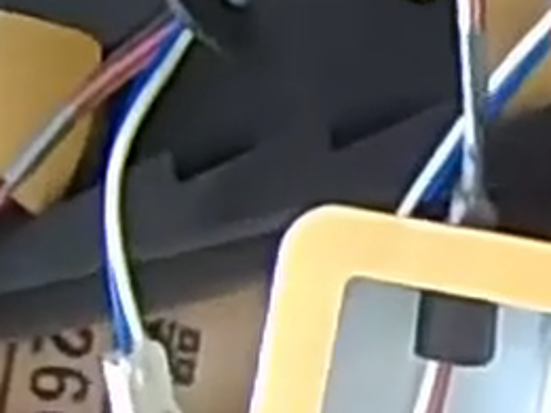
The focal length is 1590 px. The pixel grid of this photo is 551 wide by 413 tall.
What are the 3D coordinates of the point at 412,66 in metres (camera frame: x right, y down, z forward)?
(0.028, -0.028, 0.328)

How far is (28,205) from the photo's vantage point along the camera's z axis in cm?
32.1

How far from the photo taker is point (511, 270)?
0.903ft

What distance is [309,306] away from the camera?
28.1 centimetres

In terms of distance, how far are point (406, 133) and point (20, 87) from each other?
78 millimetres

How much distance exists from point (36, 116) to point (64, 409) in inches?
2.44

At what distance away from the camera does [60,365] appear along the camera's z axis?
334mm

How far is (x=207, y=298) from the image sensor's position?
33.2 cm

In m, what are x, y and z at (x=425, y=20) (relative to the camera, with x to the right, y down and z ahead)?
(0.031, -0.039, 0.334)

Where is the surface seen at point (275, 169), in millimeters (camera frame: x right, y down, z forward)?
(0, -7, 318)

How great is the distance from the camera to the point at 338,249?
27.7 centimetres

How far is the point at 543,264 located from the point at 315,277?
0.128 feet

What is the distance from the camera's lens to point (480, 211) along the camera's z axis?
289 mm

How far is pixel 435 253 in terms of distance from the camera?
27.6cm

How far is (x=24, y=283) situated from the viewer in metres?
0.321

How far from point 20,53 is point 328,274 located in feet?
0.279

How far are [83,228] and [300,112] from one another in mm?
50
